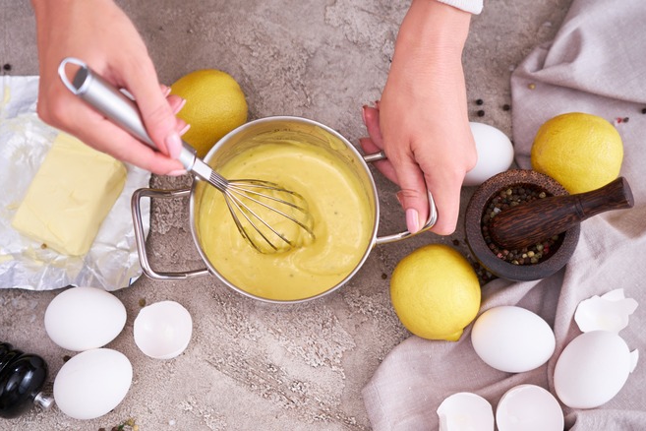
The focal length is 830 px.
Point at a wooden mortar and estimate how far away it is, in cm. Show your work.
Location: (488, 253)
Edge pixels: (489, 179), (544, 277)
Size in the image = √((544 - 489)² + (277 - 179)²) = 112 px
Physical size ≈ 7.8 cm
Depth = focal length · physical size / size in the image = 830 · 7.8 / 112 = 57.8 cm
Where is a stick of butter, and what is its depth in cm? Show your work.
Location: (70, 196)
Edge pixels: (43, 243), (96, 151)
Size in the image = √((96 - 43)² + (243 - 151)²) = 106 px
Physical size ≈ 7.9 cm
Depth = focal length · physical size / size in the image = 830 · 7.9 / 106 = 61.9 cm
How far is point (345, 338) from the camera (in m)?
0.617
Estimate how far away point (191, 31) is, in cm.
65.4
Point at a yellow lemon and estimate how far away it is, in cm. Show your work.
Location: (436, 292)
Edge pixels: (421, 247), (450, 340)
Size in the image = √((450 - 421)² + (340 - 247)²) = 97 px
Physical size ≈ 6.8 cm
Depth = focal length · physical size / size in the image = 830 · 6.8 / 97 = 58.2 cm
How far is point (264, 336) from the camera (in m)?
0.619
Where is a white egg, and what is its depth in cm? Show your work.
Location: (512, 338)
Edge pixels: (471, 331), (554, 347)
Size in the image = √((554 - 471)² + (347 - 331)²) = 85 px
Physical size ≈ 5.8 cm
Depth = focal length · physical size / size in the image = 830 · 5.8 / 85 = 56.6 cm
